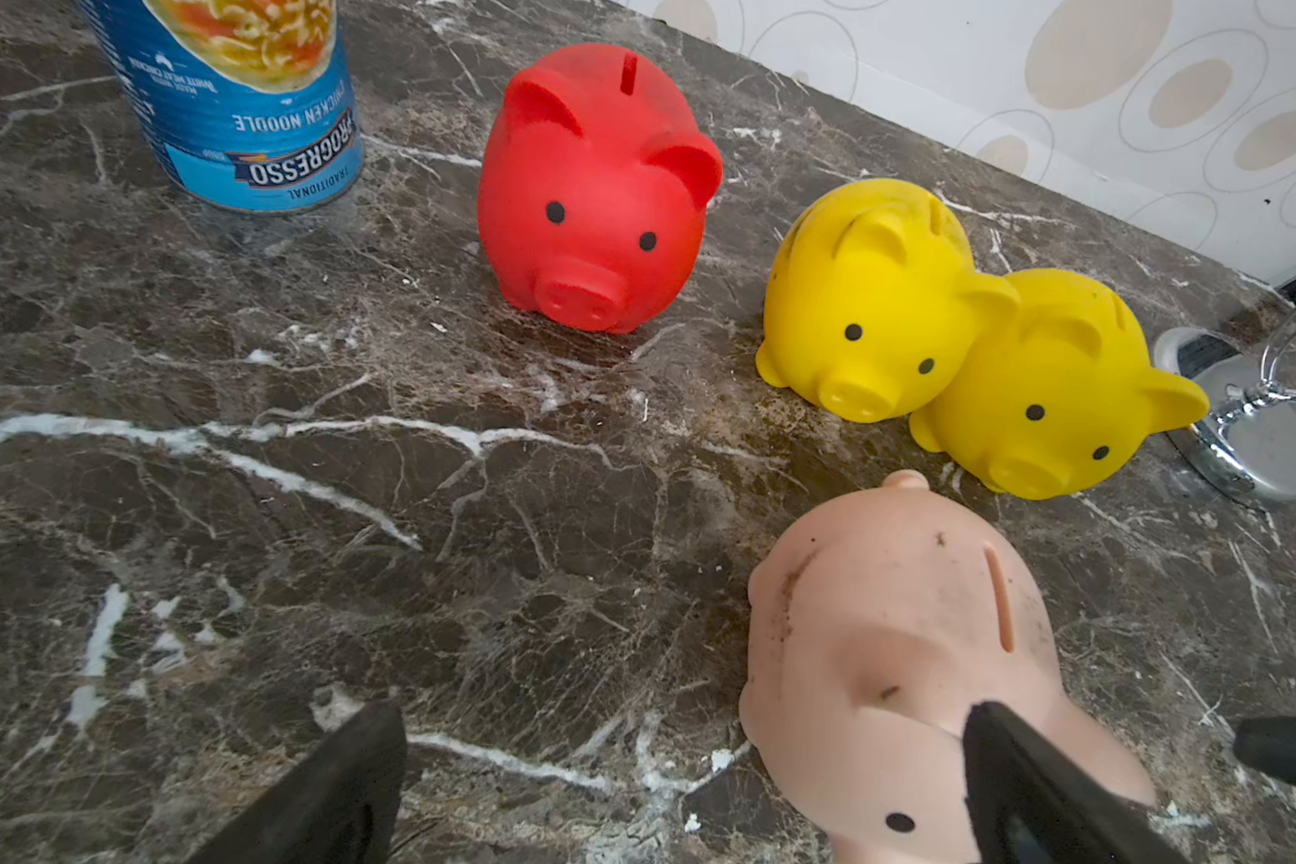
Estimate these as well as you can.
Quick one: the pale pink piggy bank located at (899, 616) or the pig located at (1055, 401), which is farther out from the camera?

The pig

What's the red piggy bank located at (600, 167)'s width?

9.0 cm

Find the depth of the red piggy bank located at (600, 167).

20.7 cm

